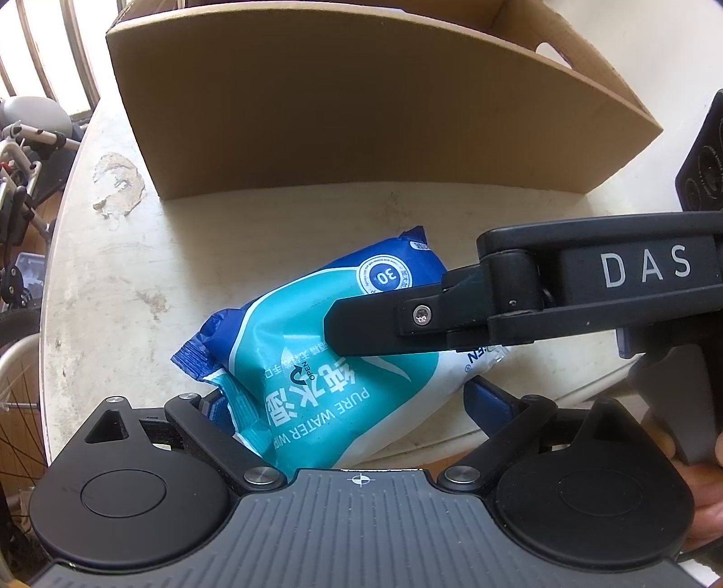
Q: Between point (x=490, y=395) and the big cardboard box at (x=361, y=113), which is nearer the lens?
A: I'd say point (x=490, y=395).
Q: Between point (x=374, y=509) and the white tabletop at (x=113, y=281), which is nearer the lens?
A: I'd say point (x=374, y=509).
Q: Between point (x=403, y=83) and point (x=219, y=172), which is nearer the lens?
A: I'd say point (x=403, y=83).
Q: Between point (x=494, y=464) and point (x=97, y=204), which is nearer the lens?
A: I'd say point (x=494, y=464).
Q: Tell me how far into the scene point (x=425, y=40) sits, measured from the camera.
A: About 134 mm from the camera.
Q: Kindly provide the distance between point (x=403, y=83) and the white tabletop at (x=113, y=281).
A: Around 246 mm, point to point.
